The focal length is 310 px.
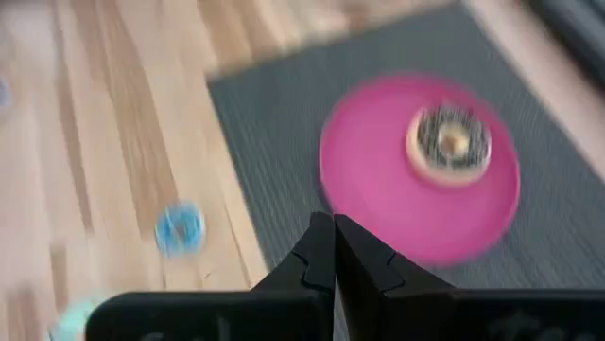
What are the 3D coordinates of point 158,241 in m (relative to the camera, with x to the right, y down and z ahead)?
(-0.140, 0.066, 0.296)

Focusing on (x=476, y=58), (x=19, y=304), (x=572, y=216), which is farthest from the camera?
(x=476, y=58)

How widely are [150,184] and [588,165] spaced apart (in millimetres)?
463

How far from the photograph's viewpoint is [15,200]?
0.317m

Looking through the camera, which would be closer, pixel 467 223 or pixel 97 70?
pixel 467 223

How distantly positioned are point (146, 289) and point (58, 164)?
17.3cm

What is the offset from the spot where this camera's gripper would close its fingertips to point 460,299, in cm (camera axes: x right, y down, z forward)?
(0.8, -0.4, -7.3)

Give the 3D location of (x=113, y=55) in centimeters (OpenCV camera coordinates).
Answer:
(-23.6, -14.6, 37.9)

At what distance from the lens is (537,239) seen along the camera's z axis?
0.983 ft

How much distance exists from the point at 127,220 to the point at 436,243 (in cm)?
30.3

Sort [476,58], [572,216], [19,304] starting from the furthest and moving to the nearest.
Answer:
[476,58] > [572,216] > [19,304]

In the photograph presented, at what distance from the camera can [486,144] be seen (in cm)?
29.8

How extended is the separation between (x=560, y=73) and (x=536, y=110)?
64mm

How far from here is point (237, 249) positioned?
11.77 inches

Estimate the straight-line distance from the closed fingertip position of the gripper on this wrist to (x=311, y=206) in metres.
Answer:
0.204

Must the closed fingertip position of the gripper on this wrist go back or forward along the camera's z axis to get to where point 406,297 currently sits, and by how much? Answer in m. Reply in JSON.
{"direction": "back", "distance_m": 0.059}

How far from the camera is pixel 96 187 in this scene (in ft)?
1.055

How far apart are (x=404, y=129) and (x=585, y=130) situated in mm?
203

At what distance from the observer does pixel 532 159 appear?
0.327 m

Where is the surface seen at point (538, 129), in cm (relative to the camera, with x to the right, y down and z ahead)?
(26.0, -4.8, 33.9)

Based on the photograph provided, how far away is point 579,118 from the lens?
1.123ft

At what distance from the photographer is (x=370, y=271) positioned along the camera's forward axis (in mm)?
67

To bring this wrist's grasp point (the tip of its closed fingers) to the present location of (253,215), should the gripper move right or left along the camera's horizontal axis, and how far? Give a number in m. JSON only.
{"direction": "left", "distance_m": 0.061}

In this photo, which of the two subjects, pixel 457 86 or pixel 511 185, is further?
pixel 457 86

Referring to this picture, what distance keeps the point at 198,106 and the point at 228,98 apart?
35 millimetres

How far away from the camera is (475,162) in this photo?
0.956ft

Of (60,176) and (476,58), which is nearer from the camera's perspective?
(60,176)
